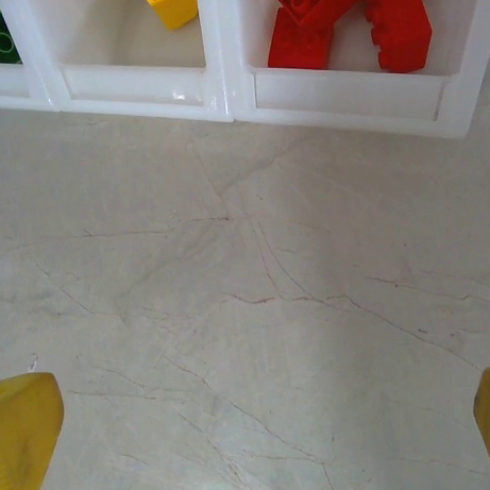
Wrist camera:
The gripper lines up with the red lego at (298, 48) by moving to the right.
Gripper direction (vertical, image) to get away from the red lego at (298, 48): down.
